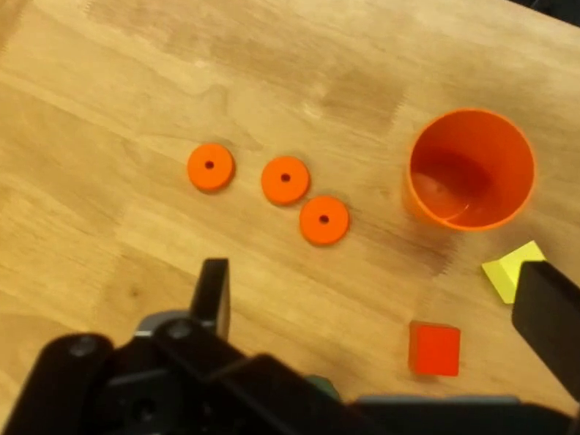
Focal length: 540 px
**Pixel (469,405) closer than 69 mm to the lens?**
no

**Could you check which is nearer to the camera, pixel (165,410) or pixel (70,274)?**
pixel (165,410)

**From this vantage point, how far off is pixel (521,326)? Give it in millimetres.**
160

